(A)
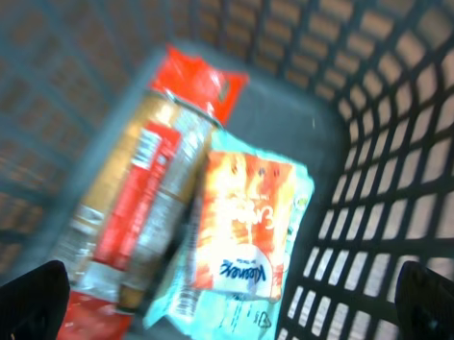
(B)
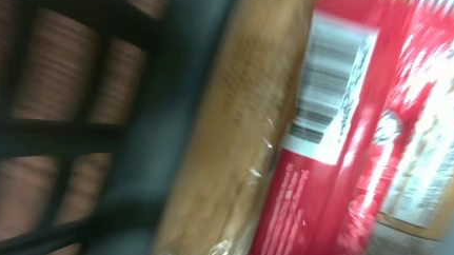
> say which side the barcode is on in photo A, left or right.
Left
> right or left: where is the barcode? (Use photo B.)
Right
